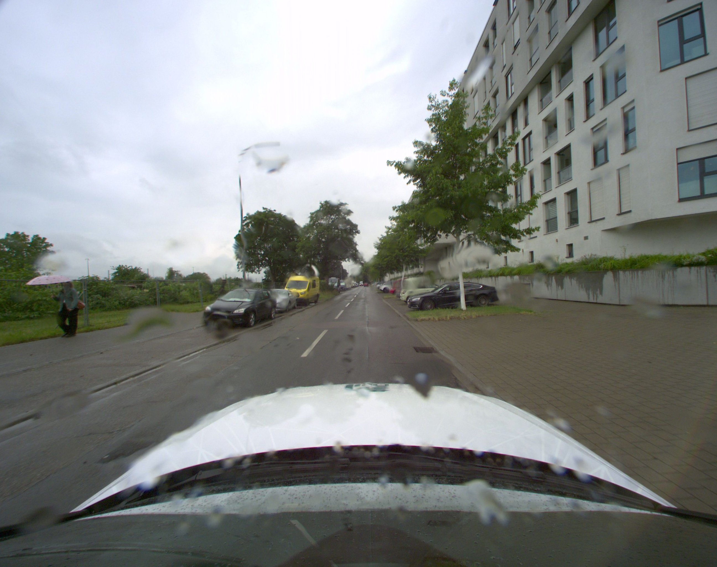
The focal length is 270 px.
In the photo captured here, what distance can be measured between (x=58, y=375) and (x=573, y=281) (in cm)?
1796

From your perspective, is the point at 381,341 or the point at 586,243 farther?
the point at 586,243

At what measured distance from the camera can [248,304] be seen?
1044 centimetres

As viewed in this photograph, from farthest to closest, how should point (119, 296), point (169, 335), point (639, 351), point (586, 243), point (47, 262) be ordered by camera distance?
point (47, 262) > point (119, 296) > point (586, 243) > point (169, 335) > point (639, 351)

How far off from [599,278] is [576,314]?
11.7 ft

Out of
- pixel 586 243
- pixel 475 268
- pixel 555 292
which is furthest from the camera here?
pixel 475 268

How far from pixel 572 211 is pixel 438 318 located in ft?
44.5

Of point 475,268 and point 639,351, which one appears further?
point 475,268

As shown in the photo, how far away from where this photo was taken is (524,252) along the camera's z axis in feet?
72.2

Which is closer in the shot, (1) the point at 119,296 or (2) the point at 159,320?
(2) the point at 159,320

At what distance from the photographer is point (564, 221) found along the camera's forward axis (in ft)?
57.6

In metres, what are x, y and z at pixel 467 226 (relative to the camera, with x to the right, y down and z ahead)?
(4.05, -2.14, 10.47)

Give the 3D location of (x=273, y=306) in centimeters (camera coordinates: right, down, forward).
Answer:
(-456, 125, 1364)

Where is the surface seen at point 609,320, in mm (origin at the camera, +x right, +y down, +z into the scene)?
(7413, 1137, 8085)

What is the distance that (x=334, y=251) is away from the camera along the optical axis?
117 feet

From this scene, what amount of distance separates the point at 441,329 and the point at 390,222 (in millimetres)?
4721

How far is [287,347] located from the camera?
6.94 meters

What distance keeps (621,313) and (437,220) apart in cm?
694

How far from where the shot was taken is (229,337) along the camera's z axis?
9.05 metres

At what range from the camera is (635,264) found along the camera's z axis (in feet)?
34.9

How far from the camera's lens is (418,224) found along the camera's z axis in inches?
394

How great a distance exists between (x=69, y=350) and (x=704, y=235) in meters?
24.5

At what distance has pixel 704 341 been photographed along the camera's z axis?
17.6 feet
